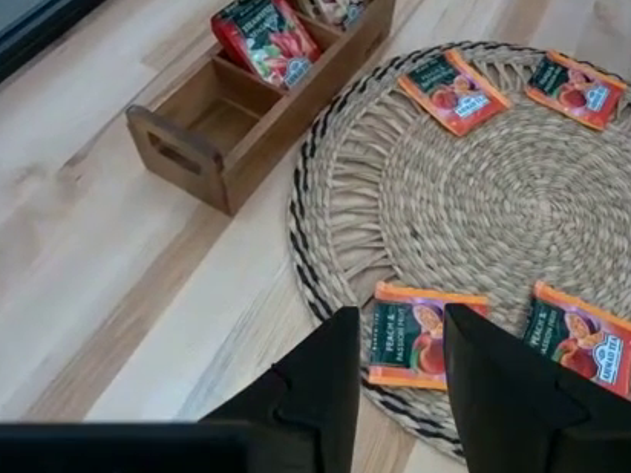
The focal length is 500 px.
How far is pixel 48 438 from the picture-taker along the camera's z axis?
1.45 inches

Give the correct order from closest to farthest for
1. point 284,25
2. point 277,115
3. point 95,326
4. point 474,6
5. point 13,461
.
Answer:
point 13,461 < point 95,326 < point 277,115 < point 284,25 < point 474,6

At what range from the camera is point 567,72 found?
0.426 meters

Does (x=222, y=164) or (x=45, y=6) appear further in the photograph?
(x=45, y=6)

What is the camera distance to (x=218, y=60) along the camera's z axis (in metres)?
0.368

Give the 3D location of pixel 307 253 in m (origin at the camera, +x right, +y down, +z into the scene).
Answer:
(-0.005, 0.011, 0.337)

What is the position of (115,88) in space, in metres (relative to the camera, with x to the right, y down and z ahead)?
(-0.157, -0.118, 0.409)

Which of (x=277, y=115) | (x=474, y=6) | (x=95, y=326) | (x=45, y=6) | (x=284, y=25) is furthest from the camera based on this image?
(x=474, y=6)

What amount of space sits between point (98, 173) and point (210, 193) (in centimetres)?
8.8

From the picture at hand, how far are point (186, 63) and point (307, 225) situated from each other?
0.616 ft

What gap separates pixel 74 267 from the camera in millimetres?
332

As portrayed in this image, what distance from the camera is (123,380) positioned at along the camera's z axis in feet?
0.975

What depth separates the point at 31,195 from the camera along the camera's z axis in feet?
1.173

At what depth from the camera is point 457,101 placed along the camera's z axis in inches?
15.98

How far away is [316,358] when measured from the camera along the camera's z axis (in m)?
0.079

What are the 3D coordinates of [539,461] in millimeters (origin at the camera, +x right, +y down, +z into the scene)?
(28, 28, 59)

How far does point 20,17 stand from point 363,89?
0.922ft

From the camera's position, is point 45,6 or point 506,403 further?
point 45,6

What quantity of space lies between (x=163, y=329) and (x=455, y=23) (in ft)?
1.242

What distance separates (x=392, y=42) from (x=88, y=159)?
0.275m

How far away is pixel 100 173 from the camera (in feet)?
1.208

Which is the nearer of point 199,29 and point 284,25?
point 284,25
